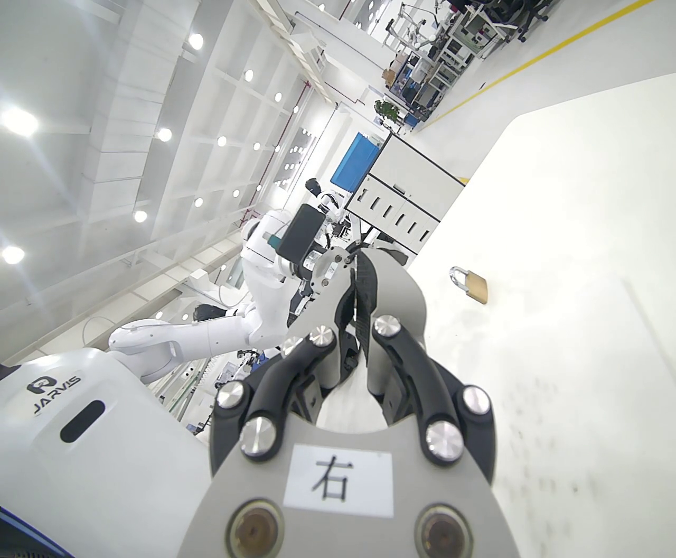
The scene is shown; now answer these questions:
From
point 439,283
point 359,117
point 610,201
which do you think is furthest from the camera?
point 359,117

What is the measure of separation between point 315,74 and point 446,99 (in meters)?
3.061

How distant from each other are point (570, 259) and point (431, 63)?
22.121ft

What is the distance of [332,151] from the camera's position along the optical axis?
659.9 cm

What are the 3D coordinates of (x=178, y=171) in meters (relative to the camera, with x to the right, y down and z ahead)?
(-2.943, -1.598, 4.189)

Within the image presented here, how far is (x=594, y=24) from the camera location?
169.5cm

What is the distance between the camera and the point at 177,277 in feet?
16.098

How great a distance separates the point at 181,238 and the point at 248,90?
127.28 inches

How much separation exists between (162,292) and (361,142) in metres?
4.511

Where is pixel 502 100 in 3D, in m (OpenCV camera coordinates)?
(1.703, -1.800, 2.726)

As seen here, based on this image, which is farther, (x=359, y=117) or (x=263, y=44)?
(x=359, y=117)

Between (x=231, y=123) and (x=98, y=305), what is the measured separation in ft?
13.272

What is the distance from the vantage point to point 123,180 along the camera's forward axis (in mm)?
3329

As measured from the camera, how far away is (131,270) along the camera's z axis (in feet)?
13.732

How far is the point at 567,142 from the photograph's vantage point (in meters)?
0.358

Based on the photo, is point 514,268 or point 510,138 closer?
point 514,268

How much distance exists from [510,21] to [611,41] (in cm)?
251.2

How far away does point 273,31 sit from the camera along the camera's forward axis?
452.9 cm

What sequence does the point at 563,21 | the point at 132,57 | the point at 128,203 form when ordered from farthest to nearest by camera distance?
the point at 128,203, the point at 132,57, the point at 563,21

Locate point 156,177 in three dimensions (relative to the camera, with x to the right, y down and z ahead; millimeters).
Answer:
(-3118, -1390, 3878)

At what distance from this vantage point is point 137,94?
2.910 metres

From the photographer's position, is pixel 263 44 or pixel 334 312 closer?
pixel 334 312

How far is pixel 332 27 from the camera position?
5.204 m
